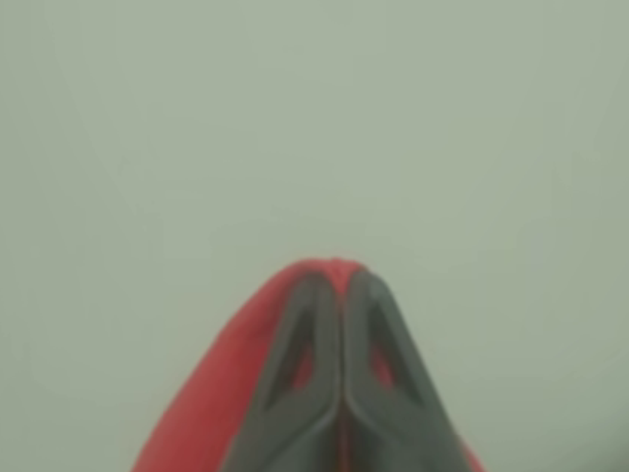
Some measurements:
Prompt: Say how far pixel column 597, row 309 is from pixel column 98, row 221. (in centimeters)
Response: 50.4 cm

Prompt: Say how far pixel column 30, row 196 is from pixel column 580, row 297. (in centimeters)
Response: 52.5 cm

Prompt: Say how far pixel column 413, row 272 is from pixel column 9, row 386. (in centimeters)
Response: 33.5 cm

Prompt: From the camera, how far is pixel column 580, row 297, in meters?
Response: 0.729 m

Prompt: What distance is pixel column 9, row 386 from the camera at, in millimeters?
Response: 523 mm

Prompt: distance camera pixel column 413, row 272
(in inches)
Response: 25.3 in

